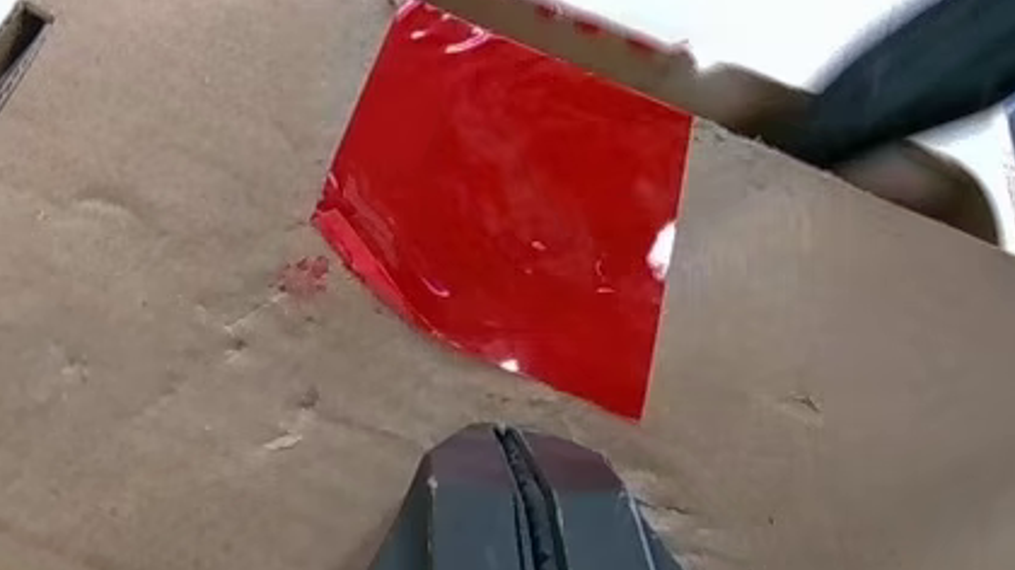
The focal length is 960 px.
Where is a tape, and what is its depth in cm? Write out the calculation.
Pixel: (508, 213)
Endpoints: (344, 136), (665, 271)
Span in the image = √((665 − 344)² + (271 − 136)²) = 348 px
Physical span ≈ 4.4 cm
Distance from the camera = focal length × physical span / span in the image = 960 × 4.4 / 348 = 12.1 cm
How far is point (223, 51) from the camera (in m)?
0.12
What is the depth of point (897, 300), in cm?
12.9
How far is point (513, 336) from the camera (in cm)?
11.3
